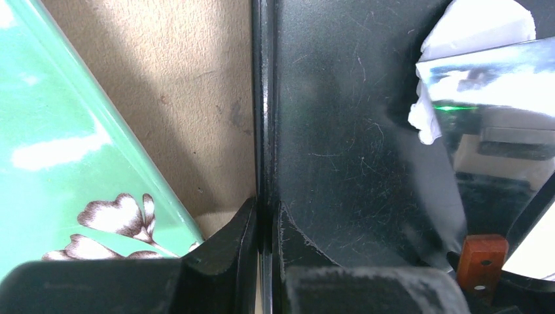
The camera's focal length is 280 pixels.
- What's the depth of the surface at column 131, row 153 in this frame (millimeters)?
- 109 millimeters
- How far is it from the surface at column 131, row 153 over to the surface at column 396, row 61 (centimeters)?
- 12.1 centimeters
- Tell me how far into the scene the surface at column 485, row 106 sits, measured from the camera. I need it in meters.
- 0.144 meters
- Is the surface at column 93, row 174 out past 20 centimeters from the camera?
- no
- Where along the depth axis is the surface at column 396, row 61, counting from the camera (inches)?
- 5.1 inches
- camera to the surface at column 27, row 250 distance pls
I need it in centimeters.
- 11.7 centimeters
